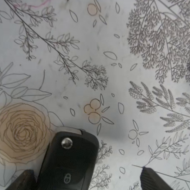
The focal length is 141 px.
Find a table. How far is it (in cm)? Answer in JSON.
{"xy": [100, 34], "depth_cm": 10.1}
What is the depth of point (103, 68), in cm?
10.5
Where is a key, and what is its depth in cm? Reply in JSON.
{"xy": [69, 170], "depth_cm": 8.6}
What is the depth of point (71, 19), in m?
0.096
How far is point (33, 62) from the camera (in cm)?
9.2
